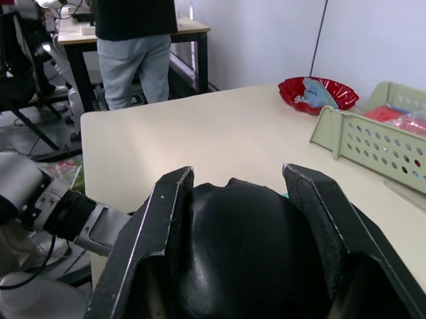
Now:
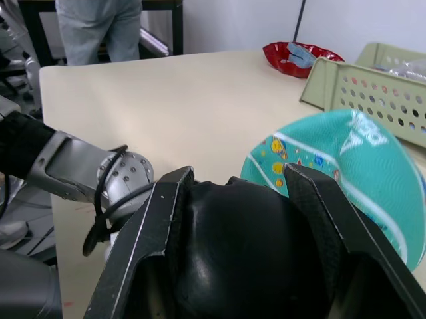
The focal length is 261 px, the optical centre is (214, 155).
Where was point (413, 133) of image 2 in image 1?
[417, 180]
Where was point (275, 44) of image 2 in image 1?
[290, 81]
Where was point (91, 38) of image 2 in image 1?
[125, 72]
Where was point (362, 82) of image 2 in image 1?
[366, 130]
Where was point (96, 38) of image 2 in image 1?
[129, 71]
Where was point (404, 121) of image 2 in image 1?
[407, 170]
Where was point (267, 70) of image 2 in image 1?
[283, 107]
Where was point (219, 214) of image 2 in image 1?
on the gripper
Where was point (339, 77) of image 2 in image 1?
[344, 124]
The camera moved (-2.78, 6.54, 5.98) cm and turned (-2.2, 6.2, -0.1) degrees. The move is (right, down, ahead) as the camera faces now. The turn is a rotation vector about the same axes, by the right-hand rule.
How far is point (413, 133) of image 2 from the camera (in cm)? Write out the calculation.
In image 1: (417, 180)
Lens distortion: too large to triangulate
Depth by eye ≈ 42.5 cm
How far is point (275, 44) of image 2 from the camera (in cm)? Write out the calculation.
In image 1: (290, 81)
Lens distortion: small
Without the rotation = (290, 81) rotated by (2.2, -6.2, 0.1) degrees = (261, 72)
Disparity in y = 72 − 44 = 28 px
Pixels from centre = 72 − 155 = -83 px
Depth = (focal length × move down − pixels from centre × move ahead) / disparity = (261 × 6.54 − (-83) × 5.98) / 28 = (1706.94 − (-496.34)) / 28 = 2203.28 / 28 = 78.7 cm
